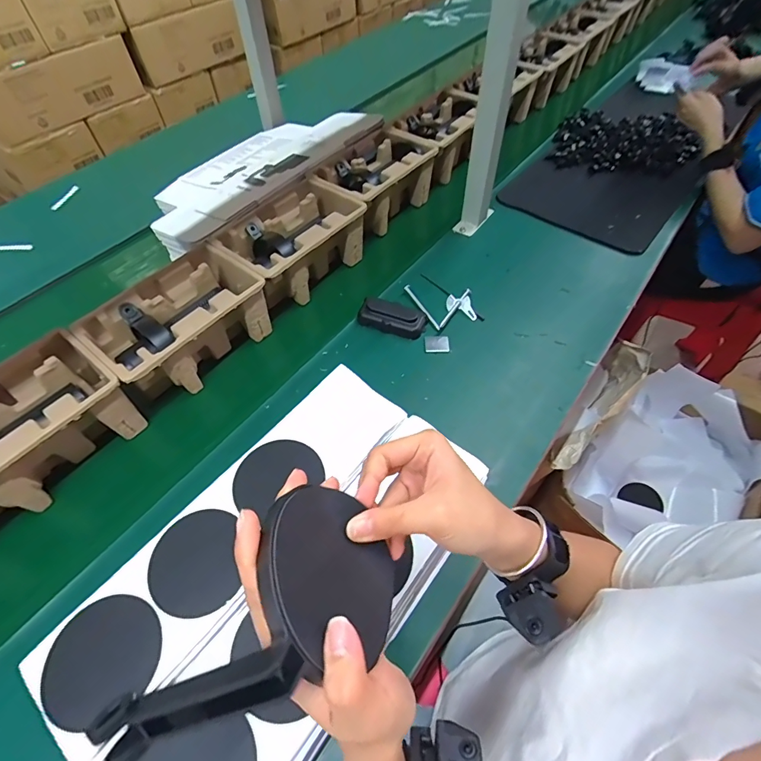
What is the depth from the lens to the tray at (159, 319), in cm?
60.5
